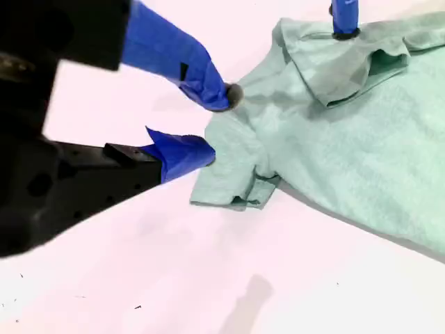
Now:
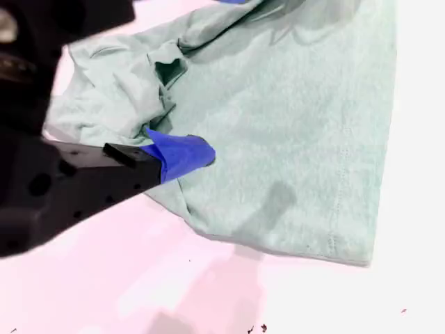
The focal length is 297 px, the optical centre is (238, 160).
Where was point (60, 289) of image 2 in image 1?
[187, 280]
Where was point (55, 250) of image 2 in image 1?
[183, 239]
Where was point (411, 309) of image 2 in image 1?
out of view
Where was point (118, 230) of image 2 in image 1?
[252, 233]
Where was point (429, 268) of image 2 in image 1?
out of view
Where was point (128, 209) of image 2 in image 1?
[264, 214]
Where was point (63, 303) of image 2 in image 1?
[189, 295]
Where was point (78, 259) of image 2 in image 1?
[206, 253]
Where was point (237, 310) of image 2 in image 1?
out of view
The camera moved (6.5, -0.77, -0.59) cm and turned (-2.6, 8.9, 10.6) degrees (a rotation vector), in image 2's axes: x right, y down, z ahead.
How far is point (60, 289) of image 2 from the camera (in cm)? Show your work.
Match in image 1: (187, 280)
Lens distortion: too large to triangulate
Depth ≈ 19.3 cm
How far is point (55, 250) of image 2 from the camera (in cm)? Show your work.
Match in image 1: (183, 239)
Lens distortion: too large to triangulate
Depth ≈ 20.9 cm
